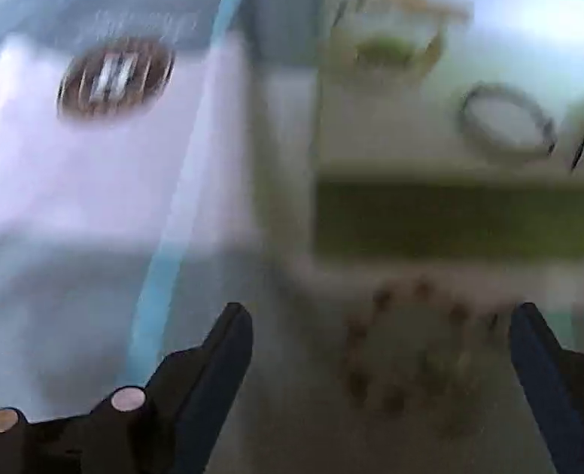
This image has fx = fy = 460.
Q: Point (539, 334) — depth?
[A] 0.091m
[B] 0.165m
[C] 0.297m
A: [A]
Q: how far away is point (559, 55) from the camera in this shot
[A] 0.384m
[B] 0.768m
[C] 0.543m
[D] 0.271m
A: [D]
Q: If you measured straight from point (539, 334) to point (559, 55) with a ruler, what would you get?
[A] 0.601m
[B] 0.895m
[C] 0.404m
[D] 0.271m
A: [D]
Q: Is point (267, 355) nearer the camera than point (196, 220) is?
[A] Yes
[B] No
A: [A]
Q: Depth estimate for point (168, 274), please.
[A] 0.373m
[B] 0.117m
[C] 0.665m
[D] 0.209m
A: [D]
